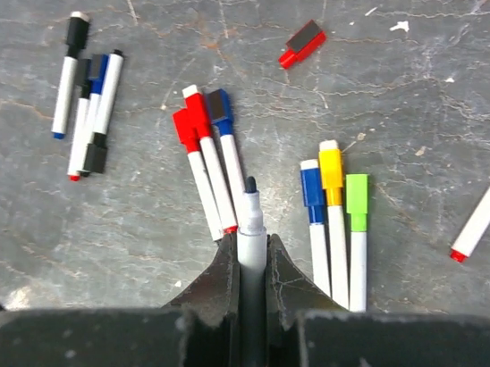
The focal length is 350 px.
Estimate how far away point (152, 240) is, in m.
0.27
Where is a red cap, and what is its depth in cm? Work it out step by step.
Location: (186, 133)
Opposite edges: (179, 111), (192, 151)
Size in pixels = √((192 − 179)² + (151 − 111)²) = 42 px
True size ≈ 3.2 cm
Depth = focal length × true size ÷ size in pixels = 350 × 3.2 ÷ 42 = 26.7 cm
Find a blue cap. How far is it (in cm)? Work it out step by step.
Location: (314, 196)
Opposite edges: (310, 160), (316, 224)
Size in pixels = √((316 − 310)² + (224 − 160)²) = 64 px
True size ≈ 4.1 cm
Depth = focal length × true size ÷ size in pixels = 350 × 4.1 ÷ 64 = 22.4 cm
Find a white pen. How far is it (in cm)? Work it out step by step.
Location: (77, 34)
Opposite edges: (60, 139), (81, 13)
Size in pixels = √((81 − 60)² + (139 − 13)²) = 128 px
True size ≈ 11.1 cm
Depth = focal length × true size ÷ size in pixels = 350 × 11.1 ÷ 128 = 30.4 cm
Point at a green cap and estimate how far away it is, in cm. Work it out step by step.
Location: (358, 182)
Opposite edges: (356, 174), (356, 231)
Size in pixels = 231 − 174 = 57 px
True size ≈ 3.4 cm
Depth = focal length × true size ÷ size in pixels = 350 × 3.4 ÷ 57 = 20.9 cm
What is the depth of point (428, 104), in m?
0.21
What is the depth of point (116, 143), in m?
0.29
